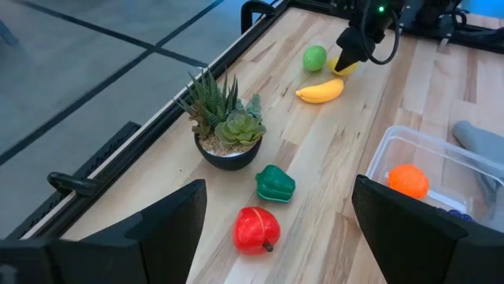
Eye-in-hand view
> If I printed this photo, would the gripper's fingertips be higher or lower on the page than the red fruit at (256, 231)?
higher
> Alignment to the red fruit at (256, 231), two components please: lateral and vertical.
left by 8 mm, down by 142 mm
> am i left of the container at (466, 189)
yes
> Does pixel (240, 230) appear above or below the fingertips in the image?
below
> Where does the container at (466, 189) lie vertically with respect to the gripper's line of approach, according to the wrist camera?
down by 138 mm
